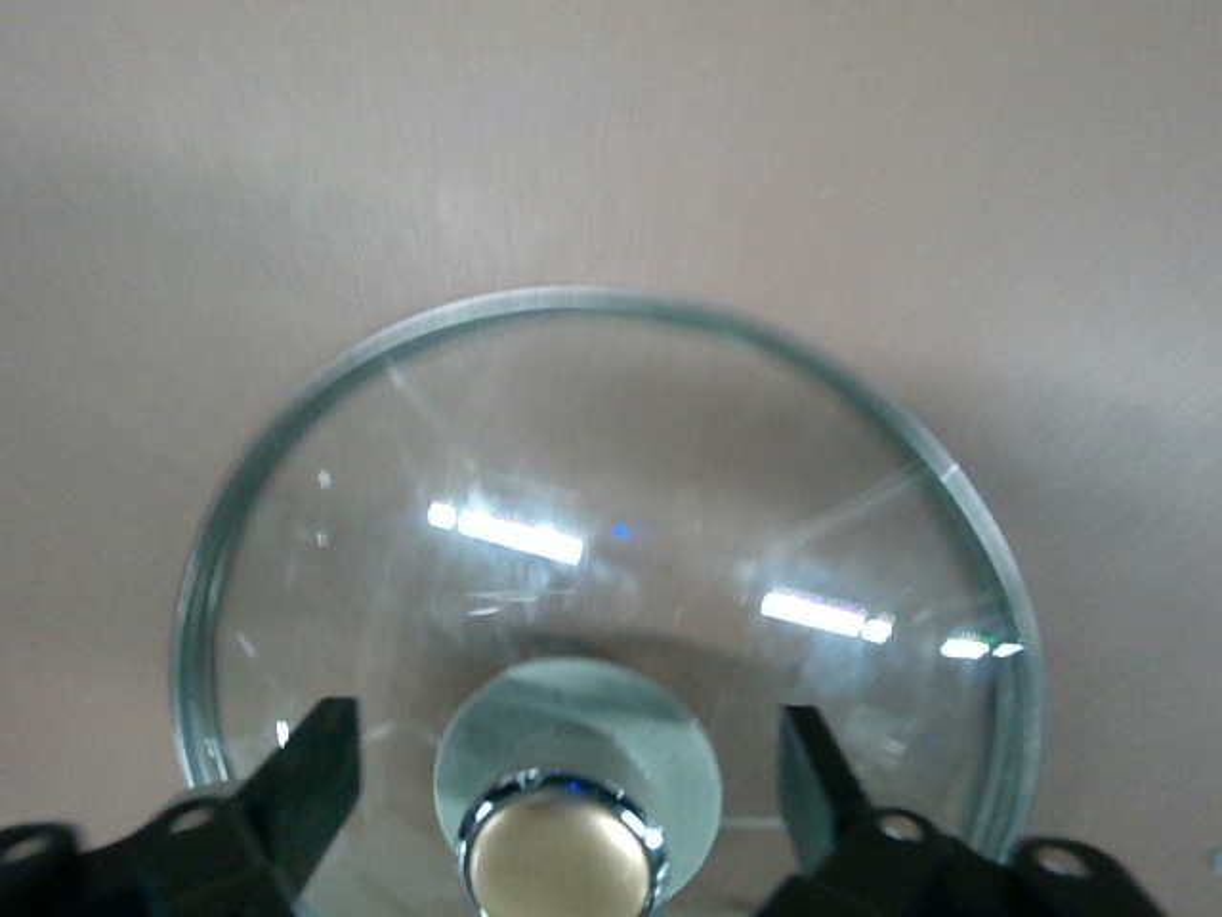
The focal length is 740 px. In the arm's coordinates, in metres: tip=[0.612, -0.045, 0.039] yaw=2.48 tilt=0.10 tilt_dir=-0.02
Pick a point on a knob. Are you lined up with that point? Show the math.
Knob: pixel (564, 851)
Going straight down, the gripper lands at: (570, 746)
Error right in the picture: about 0.000 m
Error up in the picture: about -0.015 m
Picture right, in the arm's axes = (cos(yaw), sin(yaw)) = (cos(2.48), sin(2.48)) = (-0.789, 0.614)
Picture up, in the arm's axes = (-sin(yaw), cos(yaw)) = (-0.614, -0.789)
Move = error right * picture right + error up * picture up = 0.000 * (-0.789, 0.614) + (-0.015) * (-0.614, -0.789) = (0.009, 0.012) m
Target = tip + move = (0.612, -0.045) + (0.009, 0.012) = (0.621, -0.033) m
Length of the move = sqrt(0.009^2 + 0.012^2) = 0.015 m
Lined up (within 0.02 m)? 0.015 < 0.02, so yes
